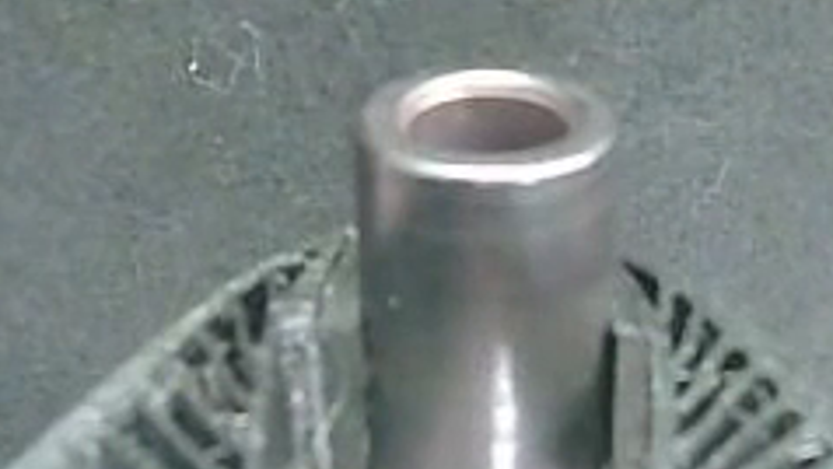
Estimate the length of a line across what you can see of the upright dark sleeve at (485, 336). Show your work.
Actual span ~ 1.8 cm
Edge pixels: (365, 336), (607, 336)
Span in pixels = 607 - 365 = 242 px
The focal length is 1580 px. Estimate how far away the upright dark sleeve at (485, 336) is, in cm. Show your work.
Depth = focal length * actual span / span in pixels = 1580 * 1.8 / 242 = 11.8 cm
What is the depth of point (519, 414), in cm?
11.5
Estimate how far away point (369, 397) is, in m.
0.120
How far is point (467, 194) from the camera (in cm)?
10.8
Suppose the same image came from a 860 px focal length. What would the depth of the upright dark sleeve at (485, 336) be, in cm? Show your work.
Depth = focal length * actual span / span in pixels = 860 * 1.8 / 242 = 6.4 cm
